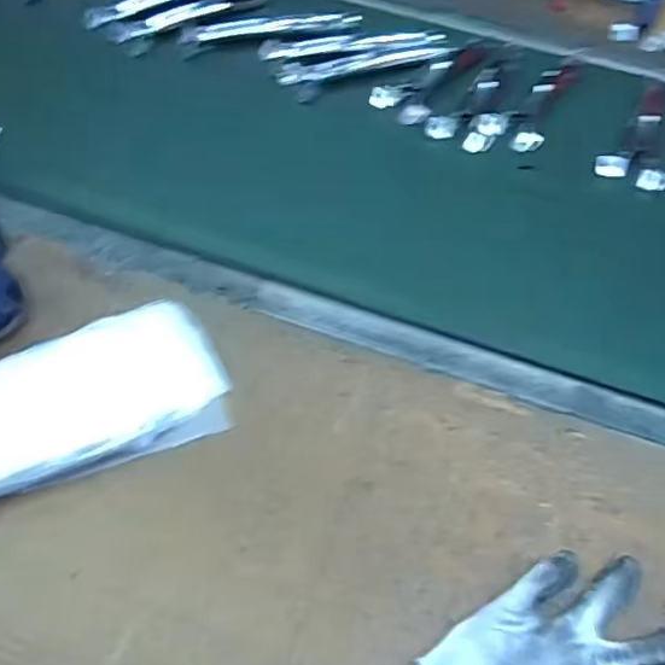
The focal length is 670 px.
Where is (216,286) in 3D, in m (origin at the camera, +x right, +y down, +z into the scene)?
(-0.100, -0.043, 0.594)

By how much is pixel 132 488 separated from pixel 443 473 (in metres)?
0.224

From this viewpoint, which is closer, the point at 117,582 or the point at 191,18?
the point at 117,582

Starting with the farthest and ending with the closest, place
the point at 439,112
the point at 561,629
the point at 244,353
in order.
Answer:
the point at 439,112, the point at 244,353, the point at 561,629

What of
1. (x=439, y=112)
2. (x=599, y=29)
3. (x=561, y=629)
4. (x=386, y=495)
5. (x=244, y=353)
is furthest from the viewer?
(x=599, y=29)

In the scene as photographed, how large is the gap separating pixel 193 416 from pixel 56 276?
0.581 ft

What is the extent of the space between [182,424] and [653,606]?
356 mm

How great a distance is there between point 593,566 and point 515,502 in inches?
2.56

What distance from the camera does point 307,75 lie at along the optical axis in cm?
75.2

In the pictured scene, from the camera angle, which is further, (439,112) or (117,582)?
(439,112)

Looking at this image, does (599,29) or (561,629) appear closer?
(561,629)

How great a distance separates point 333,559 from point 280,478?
0.068m

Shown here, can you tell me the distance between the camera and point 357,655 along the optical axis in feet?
1.475

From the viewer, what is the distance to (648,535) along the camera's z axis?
0.493 m

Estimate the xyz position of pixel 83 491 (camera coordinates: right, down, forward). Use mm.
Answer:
(-172, 107, 500)

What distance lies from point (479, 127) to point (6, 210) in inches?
19.15

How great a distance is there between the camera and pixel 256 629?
457 mm

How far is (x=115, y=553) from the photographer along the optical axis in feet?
1.587

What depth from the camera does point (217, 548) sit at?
1.586 ft

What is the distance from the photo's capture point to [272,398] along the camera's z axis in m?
0.542

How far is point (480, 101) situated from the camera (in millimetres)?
738

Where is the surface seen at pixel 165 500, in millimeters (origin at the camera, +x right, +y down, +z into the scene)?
(-115, 114, 501)

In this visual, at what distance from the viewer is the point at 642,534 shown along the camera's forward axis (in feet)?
1.621
